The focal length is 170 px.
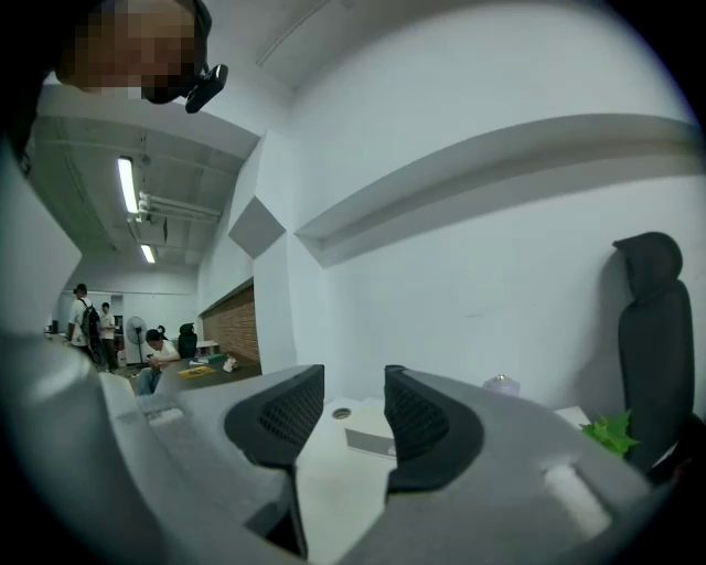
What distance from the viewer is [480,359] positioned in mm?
394

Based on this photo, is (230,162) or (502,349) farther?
(230,162)

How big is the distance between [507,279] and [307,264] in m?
0.735

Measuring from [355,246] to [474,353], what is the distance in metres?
0.575

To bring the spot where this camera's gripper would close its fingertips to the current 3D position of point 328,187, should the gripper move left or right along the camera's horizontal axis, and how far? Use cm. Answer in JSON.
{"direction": "left", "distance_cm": 8.9}

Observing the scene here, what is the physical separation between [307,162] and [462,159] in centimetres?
66.2

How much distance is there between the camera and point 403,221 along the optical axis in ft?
1.846

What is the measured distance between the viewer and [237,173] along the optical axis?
178.7cm

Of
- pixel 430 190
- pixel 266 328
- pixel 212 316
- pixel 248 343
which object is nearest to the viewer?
pixel 430 190

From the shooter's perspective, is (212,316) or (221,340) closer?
(221,340)

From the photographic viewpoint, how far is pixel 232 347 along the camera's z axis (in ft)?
5.973

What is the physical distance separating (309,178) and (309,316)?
1.981 feet

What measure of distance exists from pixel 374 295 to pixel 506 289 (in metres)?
0.433

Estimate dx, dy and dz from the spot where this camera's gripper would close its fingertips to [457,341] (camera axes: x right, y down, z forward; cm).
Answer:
(32.0, 12.0, 33.4)

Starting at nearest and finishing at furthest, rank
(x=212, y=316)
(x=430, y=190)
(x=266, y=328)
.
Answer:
(x=430, y=190) < (x=266, y=328) < (x=212, y=316)

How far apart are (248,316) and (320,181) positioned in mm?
1401

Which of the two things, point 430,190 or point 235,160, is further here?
point 235,160

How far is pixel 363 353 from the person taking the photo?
0.637 meters

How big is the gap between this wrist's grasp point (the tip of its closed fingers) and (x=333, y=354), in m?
0.682

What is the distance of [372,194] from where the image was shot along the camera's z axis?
515mm

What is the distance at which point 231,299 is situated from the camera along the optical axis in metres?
1.815

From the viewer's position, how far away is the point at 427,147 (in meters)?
0.351

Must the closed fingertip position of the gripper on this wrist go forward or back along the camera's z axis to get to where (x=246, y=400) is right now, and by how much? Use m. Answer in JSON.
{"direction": "back", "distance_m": 0.049}

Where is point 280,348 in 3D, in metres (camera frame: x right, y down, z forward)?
(-0.318, 0.279, 0.665)

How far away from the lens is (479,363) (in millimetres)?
394

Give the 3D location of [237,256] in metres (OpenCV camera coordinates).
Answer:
(-1.061, -0.253, 1.333)

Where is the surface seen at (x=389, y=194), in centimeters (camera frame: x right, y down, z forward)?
(12.5, -30.9, 52.6)
